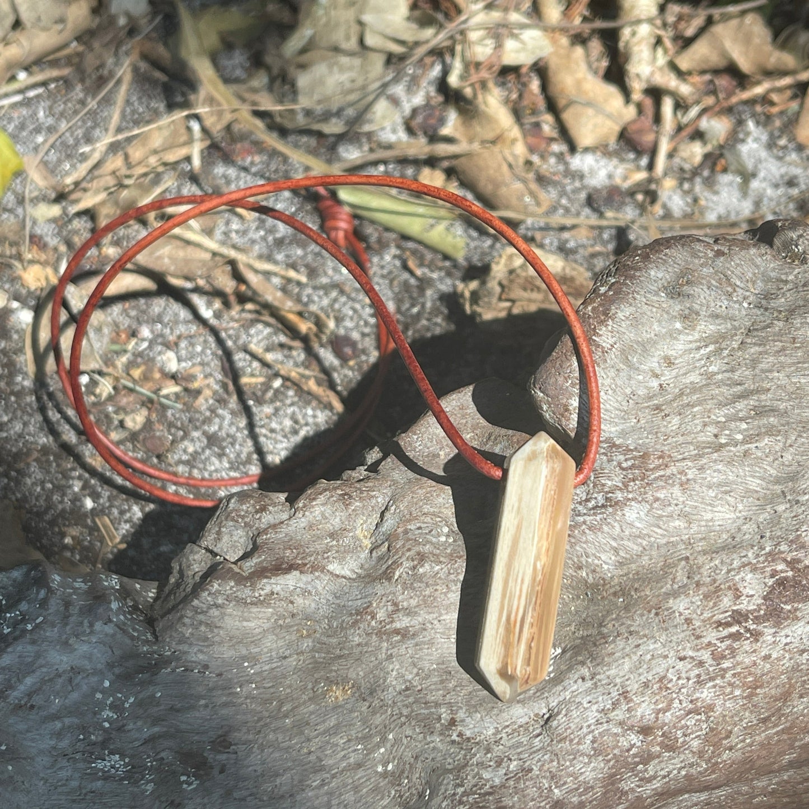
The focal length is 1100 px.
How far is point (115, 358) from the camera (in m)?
0.264
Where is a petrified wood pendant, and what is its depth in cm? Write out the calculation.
Pixel: (527, 566)
Opposite edges: (507, 700), (546, 435)
Size in the image = √((546 - 507)² + (700 - 435)²) = 268 px
Real size ≈ 4.6 cm
Depth = focal length · real size / size in the image = 1100 · 4.6 / 268 = 18.9 cm
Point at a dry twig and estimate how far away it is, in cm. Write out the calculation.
Pixel: (47, 147)
Opposite edges: (22, 259), (127, 60)
Size in the image = √((127 - 22)² + (259 - 60)²) = 225 px
Real size ≈ 5.6 cm
Depth = focal length · real size / size in the image = 1100 · 5.6 / 225 = 27.4 cm
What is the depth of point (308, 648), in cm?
19.9
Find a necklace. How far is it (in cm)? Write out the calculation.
Pixel: (520, 474)
Opposite edges: (128, 211), (561, 559)
Size in the image = √((561 - 128)² + (559 - 211)²) = 556 px
Real size ≈ 9.6 cm
Depth = focal length · real size / size in the image = 1100 · 9.6 / 556 = 19.0 cm
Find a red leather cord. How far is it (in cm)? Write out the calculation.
Pixel: (358, 272)
Opposite edges: (51, 328), (581, 324)
Size in the image = √((581 - 51)² + (328 - 324)²) = 530 px
Real size ≈ 10.6 cm
Depth = focal length · real size / size in the image = 1100 · 10.6 / 530 = 22.0 cm
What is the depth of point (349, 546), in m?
0.206
